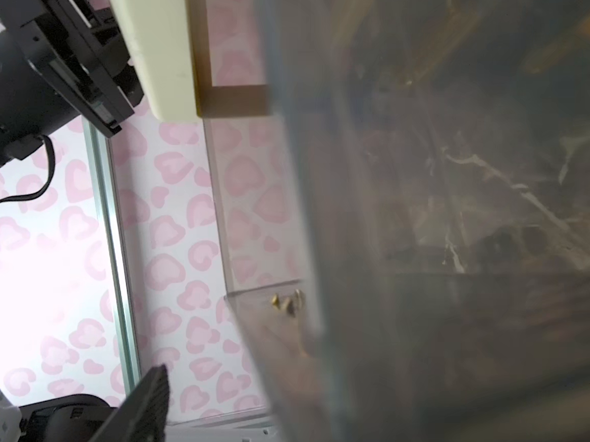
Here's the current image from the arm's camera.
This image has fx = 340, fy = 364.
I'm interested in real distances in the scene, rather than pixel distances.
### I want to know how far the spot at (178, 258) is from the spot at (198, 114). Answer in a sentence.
That's roughly 46.7 cm.

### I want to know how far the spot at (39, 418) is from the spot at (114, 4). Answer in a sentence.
That's roughly 33.6 cm.

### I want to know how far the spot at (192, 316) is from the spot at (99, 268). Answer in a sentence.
That's roughly 19.1 cm.

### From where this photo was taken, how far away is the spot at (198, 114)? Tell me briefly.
Maybe 19.4 cm.

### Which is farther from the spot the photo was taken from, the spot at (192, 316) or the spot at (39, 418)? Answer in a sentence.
I'd go with the spot at (192, 316).

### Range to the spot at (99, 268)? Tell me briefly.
Maybe 58.1 cm.

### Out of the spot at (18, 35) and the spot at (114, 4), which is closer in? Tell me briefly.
Should be the spot at (114, 4).

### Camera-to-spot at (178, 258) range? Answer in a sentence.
That's 61.6 cm.

